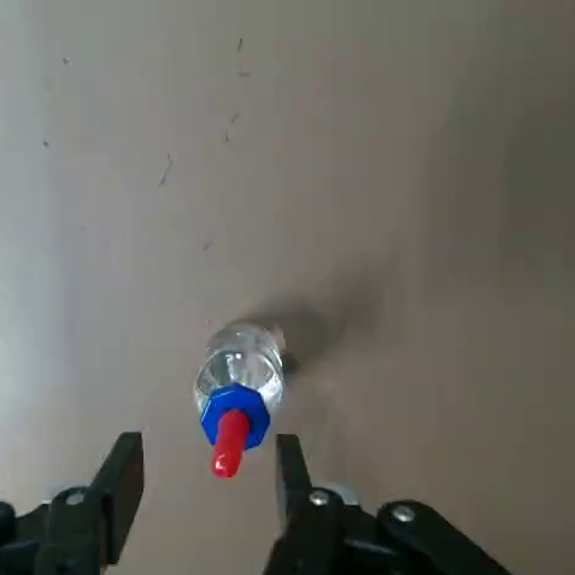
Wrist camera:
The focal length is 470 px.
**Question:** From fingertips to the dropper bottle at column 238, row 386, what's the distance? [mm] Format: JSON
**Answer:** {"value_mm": 91}

